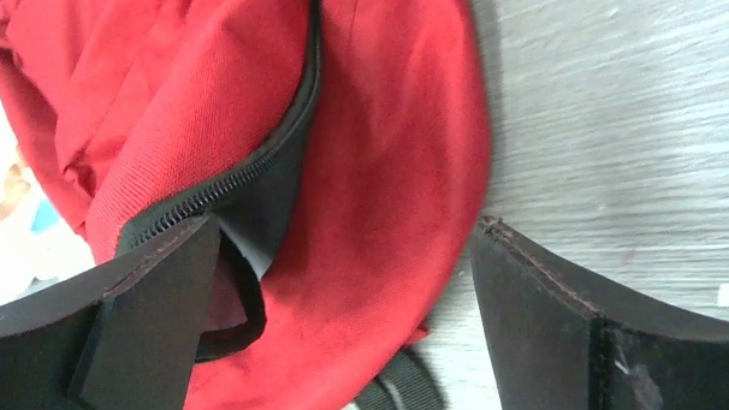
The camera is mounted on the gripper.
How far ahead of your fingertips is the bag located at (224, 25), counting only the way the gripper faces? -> approximately 99 millimeters
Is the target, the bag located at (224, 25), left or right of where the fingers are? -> left
